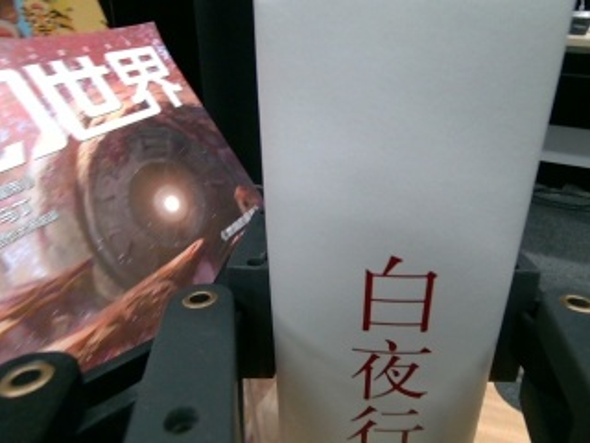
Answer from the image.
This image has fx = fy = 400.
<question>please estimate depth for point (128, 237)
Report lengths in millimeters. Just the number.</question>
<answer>216</answer>
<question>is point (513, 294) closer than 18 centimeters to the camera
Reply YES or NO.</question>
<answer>YES</answer>
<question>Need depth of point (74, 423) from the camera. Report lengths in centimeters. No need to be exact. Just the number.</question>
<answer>6</answer>
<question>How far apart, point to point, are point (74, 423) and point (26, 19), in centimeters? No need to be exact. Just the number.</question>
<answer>24</answer>
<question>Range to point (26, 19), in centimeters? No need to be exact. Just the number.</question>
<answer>22</answer>
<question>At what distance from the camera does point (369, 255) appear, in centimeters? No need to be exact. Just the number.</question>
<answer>6</answer>
